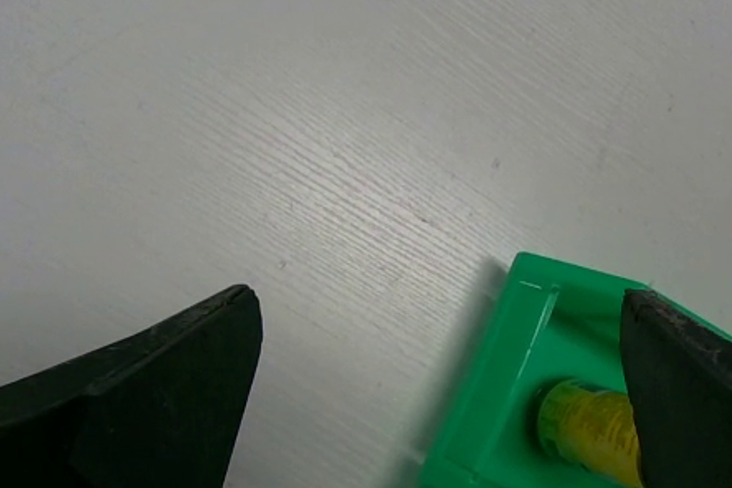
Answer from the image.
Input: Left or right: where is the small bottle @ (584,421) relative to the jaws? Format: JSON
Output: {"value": "right"}
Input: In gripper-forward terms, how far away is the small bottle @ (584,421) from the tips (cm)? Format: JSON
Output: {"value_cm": 3.8}
